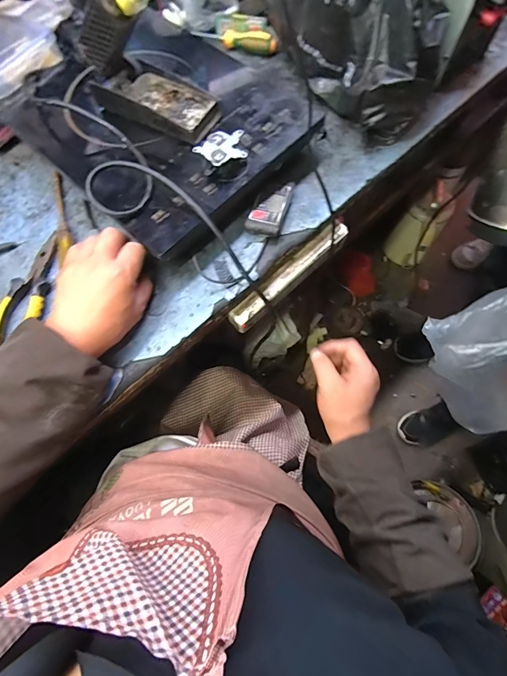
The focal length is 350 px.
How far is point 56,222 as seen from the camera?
19.59 inches

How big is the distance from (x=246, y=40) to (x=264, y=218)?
38.1 centimetres

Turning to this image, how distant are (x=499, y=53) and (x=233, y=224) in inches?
22.59

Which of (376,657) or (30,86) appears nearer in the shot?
(376,657)

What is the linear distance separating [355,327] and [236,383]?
25.75 inches

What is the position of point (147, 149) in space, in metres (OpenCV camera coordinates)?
(-0.137, -0.245, 0.453)

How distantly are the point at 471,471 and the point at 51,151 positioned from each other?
4.860ft

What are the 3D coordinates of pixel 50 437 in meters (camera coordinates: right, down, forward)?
(-0.199, 0.097, 0.348)

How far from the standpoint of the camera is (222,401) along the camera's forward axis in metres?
0.673

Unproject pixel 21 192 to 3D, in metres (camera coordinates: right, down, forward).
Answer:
(-0.349, -0.220, 0.532)

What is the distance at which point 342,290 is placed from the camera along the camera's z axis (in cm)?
127.2

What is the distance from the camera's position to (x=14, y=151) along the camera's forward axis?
0.555 m

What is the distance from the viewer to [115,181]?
0.439 m

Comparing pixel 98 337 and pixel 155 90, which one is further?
pixel 155 90

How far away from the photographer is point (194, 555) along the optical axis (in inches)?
9.68

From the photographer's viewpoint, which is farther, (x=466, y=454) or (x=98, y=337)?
(x=466, y=454)

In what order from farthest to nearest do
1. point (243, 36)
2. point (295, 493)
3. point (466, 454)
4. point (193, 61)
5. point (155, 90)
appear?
1. point (466, 454)
2. point (193, 61)
3. point (243, 36)
4. point (155, 90)
5. point (295, 493)

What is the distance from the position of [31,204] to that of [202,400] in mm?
428

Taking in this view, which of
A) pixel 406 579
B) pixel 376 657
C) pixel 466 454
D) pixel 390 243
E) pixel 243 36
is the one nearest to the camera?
pixel 376 657

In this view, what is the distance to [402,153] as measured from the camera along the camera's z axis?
509mm

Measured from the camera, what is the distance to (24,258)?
1.597 ft

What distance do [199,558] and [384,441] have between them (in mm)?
255

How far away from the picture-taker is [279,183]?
1.610 feet
